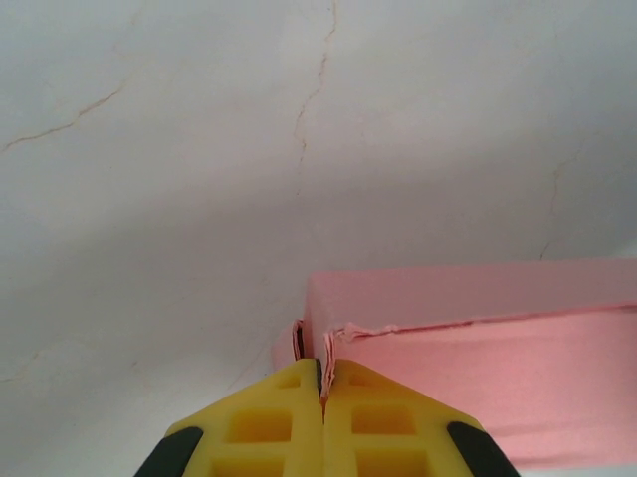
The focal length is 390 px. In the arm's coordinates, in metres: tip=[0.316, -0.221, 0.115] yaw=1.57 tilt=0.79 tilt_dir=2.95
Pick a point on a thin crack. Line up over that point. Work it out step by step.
Thin crack: pixel (98, 103)
Going straight down, the gripper lands at: (287, 376)
Error right in the picture ≈ -0.106 m
Error up in the picture ≈ 0.143 m
Picture right, in the arm's axes = (cos(yaw), sin(yaw)) = (cos(1.57), sin(1.57)) = (0.001, 1.000)
Picture up, in the arm's axes = (-sin(yaw), cos(yaw)) = (-1.000, 0.001)
Move = error right * picture right + error up * picture up = -0.106 * (0.001, 1.000) + 0.143 * (-1.000, 0.001) = (-0.143, -0.106) m
New position = tip + move = (0.316, -0.221) + (-0.143, -0.106) = (0.173, -0.327) m
Distance to move = sqrt((-0.143)^2 + (-0.106)^2) = 0.178 m
Lined up before moving (within 0.02 m)? 0.178 >= 0.02, so no
